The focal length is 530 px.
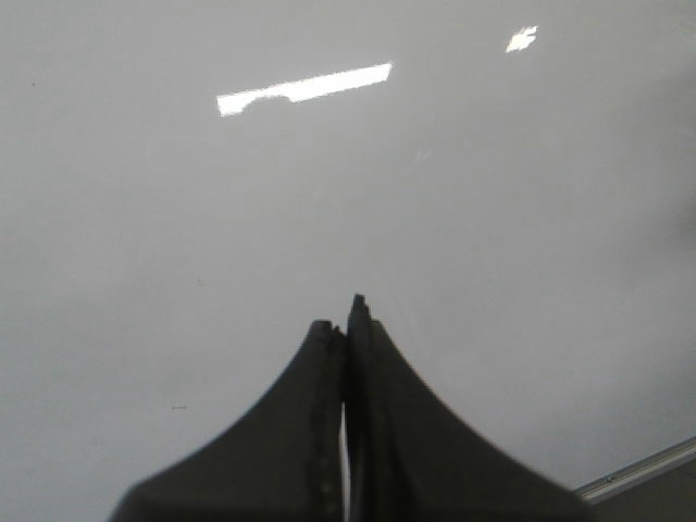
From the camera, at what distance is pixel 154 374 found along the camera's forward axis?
0.294 metres

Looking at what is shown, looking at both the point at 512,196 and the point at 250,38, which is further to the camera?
the point at 512,196

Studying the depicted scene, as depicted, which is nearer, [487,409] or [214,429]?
[214,429]

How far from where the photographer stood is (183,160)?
0.280 metres

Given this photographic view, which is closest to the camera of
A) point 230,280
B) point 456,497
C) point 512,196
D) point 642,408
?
point 456,497

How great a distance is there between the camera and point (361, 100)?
299mm

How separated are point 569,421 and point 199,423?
0.247 meters

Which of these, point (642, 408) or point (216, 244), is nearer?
point (216, 244)

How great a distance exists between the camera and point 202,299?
0.966ft

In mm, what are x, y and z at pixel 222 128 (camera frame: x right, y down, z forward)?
(-67, -57, 283)

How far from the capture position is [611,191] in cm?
34.5

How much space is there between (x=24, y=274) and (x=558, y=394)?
0.330m

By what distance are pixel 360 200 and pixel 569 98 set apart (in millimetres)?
144

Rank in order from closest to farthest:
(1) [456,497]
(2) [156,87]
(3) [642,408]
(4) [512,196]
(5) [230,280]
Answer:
(1) [456,497] → (2) [156,87] → (5) [230,280] → (4) [512,196] → (3) [642,408]

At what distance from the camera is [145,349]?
0.290 m

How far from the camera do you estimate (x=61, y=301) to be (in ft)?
0.897

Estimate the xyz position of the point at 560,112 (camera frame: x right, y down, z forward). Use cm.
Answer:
(12.9, -7.6, 32.8)

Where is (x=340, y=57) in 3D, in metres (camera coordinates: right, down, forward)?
(-0.004, -0.098, 0.293)

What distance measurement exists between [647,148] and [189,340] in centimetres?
30.6

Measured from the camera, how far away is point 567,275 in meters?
0.349

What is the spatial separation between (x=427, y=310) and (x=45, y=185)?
221 millimetres

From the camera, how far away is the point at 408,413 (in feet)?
0.265

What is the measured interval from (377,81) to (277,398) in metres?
0.243
